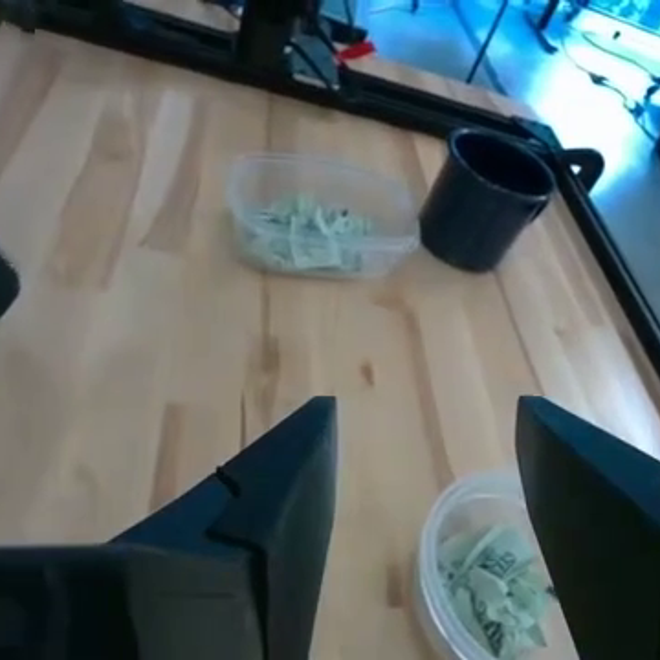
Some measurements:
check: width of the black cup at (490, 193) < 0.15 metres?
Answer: yes
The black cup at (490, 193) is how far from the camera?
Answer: approximately 47.1 centimetres
